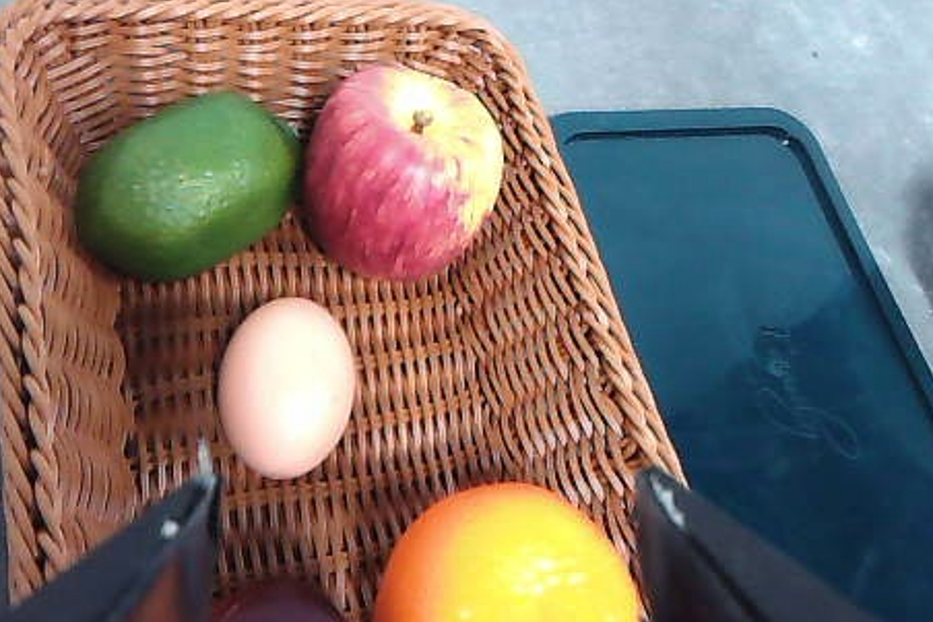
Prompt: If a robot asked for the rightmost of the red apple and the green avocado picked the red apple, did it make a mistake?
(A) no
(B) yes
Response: A

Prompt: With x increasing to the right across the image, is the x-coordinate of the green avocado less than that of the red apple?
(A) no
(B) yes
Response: B

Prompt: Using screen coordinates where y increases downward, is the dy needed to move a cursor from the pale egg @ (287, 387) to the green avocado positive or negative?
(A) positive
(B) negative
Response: B

